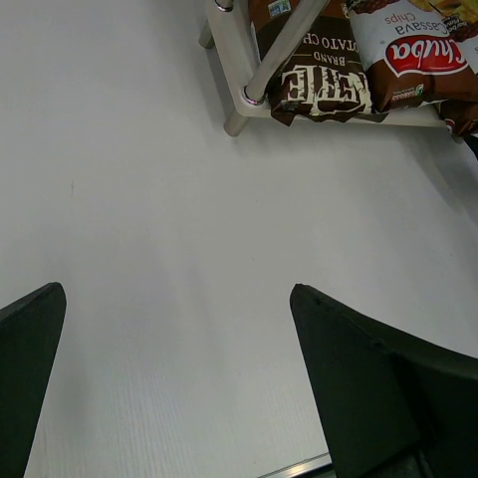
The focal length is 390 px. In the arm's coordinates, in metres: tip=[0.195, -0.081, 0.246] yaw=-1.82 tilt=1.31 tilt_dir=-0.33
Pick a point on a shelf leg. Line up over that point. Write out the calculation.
Shelf leg: at (236, 121)
Where the gripper would land: (103, 367)
Gap right in the image: about 0.136 m
Gap up in the image: about 0.307 m
Image right, in the arm's axes = (cos(yaw), sin(yaw)) = (cos(-1.82), sin(-1.82)) = (-0.247, -0.969)
Image up, in the arm's axes = (-sin(yaw), cos(yaw)) = (0.969, -0.247)
Move = gap right * image right + gap up * image up = 0.136 * (-0.247, -0.969) + 0.307 * (0.969, -0.247) = (0.264, -0.208) m
New position = tip + move = (0.195, -0.081) + (0.264, -0.208) = (0.459, -0.289) m
Distance to move = sqrt(0.264^2 + (-0.208)^2) = 0.336 m
Lined up before moving (within 0.02 m)? 0.336 >= 0.02, so no
